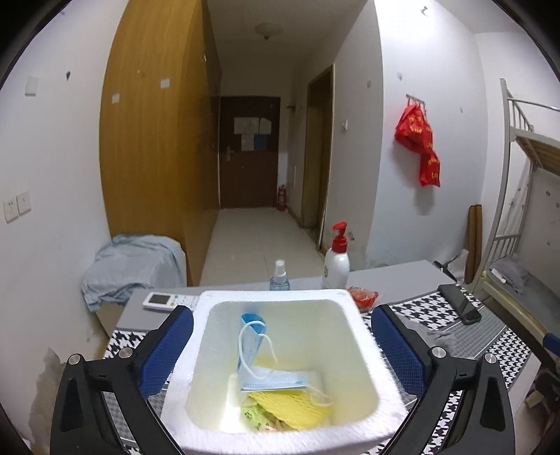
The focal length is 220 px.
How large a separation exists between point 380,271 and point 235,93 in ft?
12.319

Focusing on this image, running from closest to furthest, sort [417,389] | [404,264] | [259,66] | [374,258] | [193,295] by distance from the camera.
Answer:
[417,389] < [193,295] < [404,264] < [374,258] < [259,66]

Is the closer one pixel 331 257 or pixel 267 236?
pixel 331 257

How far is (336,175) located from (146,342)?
80.17 inches

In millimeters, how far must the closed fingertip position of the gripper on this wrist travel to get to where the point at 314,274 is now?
1887

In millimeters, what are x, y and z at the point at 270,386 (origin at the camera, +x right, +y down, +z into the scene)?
(-14, 173, 220)

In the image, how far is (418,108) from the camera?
105.6cm

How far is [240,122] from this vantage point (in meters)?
3.248

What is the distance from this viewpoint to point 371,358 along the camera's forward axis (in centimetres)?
15.5

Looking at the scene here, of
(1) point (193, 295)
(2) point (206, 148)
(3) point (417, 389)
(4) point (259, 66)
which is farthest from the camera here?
(4) point (259, 66)

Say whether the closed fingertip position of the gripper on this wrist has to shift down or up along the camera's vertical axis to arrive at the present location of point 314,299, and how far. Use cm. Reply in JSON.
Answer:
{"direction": "down", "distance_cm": 2.8}

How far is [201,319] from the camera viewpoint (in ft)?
0.647

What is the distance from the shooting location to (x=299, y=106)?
2739mm

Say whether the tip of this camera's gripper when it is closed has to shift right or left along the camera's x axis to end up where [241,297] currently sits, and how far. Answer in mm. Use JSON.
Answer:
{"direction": "left", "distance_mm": 45}

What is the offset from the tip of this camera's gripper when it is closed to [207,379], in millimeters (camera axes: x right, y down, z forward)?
(-70, 94, 34)

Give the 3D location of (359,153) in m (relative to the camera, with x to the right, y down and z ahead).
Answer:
(0.597, -0.686, 1.474)

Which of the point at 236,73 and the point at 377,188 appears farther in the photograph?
the point at 236,73

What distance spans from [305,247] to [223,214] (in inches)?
67.12

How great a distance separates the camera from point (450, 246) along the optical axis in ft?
5.677

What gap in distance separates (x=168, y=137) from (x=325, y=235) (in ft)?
5.788

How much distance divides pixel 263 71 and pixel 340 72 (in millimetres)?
2173

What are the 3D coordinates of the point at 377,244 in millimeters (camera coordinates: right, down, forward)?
(724, 10, 1512)

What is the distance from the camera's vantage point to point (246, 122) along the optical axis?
128.65 inches

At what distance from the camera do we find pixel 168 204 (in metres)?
1.212

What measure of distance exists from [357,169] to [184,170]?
1.276m

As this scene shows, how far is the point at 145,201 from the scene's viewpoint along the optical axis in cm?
116.5

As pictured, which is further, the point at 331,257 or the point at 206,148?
the point at 206,148
